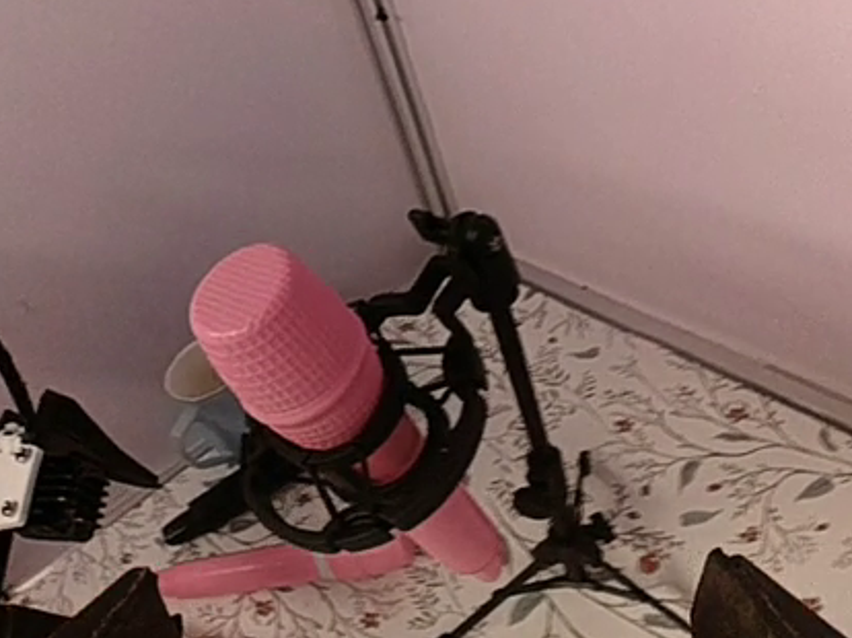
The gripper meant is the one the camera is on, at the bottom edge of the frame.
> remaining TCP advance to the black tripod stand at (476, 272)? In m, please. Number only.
0.169
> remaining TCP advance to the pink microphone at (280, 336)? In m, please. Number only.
0.096
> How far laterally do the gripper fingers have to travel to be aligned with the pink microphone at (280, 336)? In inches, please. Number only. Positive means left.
+1.6
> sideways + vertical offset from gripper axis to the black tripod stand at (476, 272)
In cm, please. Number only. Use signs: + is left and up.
-1.8, -3.1
